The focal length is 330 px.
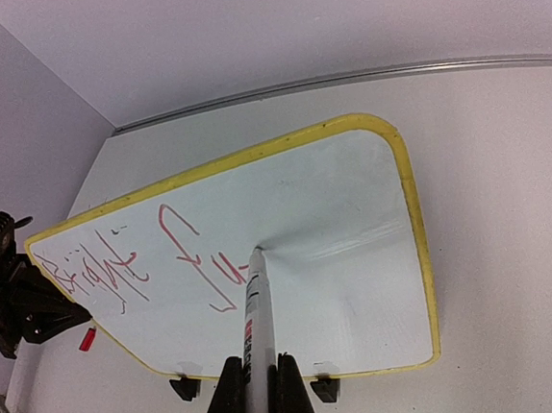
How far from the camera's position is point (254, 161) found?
0.142 meters

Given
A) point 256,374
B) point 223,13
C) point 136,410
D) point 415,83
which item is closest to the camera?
point 256,374

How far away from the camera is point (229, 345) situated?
249 mm

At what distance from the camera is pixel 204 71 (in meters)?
0.554

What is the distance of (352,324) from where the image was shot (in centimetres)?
20.2

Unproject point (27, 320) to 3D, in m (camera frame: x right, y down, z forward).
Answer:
(-0.239, 0.112, 0.245)

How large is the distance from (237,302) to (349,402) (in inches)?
5.95

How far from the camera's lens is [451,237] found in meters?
0.284

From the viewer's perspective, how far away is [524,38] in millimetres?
324

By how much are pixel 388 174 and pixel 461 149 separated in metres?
0.249

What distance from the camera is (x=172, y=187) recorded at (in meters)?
0.159

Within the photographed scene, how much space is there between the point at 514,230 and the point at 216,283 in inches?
10.53

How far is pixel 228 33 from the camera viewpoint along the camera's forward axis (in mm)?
465

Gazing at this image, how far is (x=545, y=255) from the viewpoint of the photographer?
229 millimetres

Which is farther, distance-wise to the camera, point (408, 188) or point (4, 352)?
point (4, 352)

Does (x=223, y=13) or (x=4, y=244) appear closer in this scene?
(x=4, y=244)

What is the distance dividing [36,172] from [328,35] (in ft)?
2.183

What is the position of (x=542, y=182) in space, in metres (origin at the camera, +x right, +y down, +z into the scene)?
(0.268, -0.022, 0.258)

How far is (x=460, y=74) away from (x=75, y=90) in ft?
2.639

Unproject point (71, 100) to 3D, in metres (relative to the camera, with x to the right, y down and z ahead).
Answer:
(-0.499, -0.260, 0.677)

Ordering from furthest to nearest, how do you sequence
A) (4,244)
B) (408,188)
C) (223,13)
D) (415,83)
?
1. (223,13)
2. (415,83)
3. (4,244)
4. (408,188)

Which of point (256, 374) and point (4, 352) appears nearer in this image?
point (256, 374)

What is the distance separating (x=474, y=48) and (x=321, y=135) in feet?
1.325
